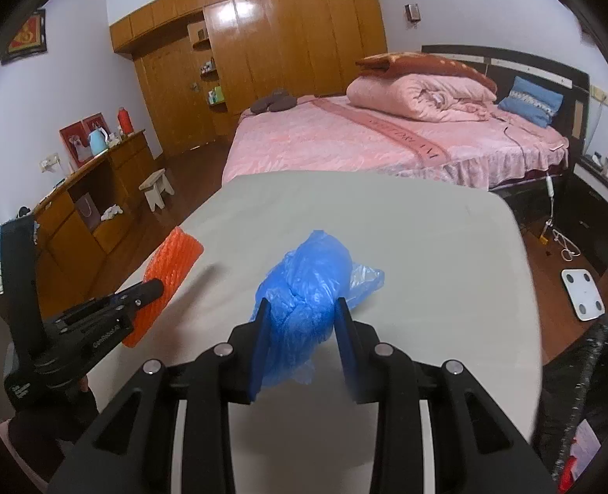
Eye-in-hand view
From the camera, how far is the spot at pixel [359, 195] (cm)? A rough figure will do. 37 cm
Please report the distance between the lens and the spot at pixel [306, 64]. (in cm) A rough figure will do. 239 cm
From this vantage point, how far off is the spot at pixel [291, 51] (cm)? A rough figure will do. 225 cm
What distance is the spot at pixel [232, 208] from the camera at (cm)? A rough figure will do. 41 cm
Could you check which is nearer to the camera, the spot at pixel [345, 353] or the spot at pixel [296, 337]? the spot at pixel [345, 353]
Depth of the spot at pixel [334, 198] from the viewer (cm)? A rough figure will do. 37 cm
